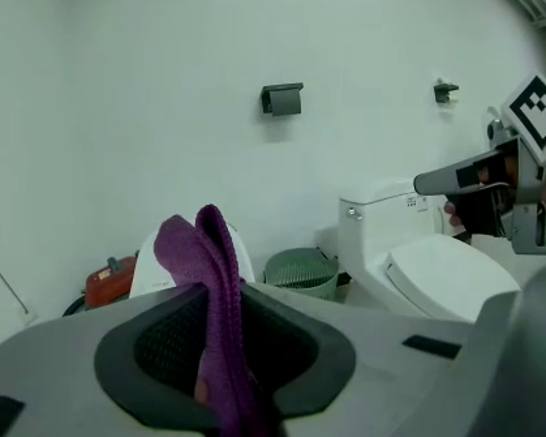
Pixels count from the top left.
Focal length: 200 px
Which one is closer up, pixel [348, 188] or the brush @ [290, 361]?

no brush in view

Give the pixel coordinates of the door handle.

no door handle in view

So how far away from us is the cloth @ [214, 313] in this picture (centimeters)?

10.1

